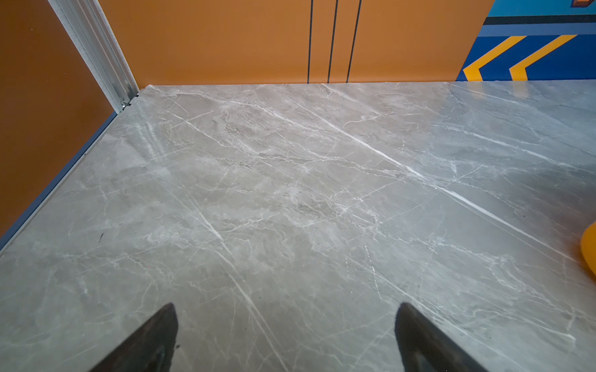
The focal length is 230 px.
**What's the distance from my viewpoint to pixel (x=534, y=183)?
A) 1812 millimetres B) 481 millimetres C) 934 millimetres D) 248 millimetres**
D) 248 millimetres

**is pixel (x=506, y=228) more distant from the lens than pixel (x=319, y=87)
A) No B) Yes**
A) No

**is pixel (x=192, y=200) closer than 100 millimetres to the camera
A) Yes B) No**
B) No

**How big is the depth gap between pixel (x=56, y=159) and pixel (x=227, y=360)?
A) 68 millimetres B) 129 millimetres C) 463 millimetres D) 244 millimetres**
B) 129 millimetres

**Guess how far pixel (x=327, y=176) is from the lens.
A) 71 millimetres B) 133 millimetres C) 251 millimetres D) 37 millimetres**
C) 251 millimetres

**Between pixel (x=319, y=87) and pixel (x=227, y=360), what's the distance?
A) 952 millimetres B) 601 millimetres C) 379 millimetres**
C) 379 millimetres

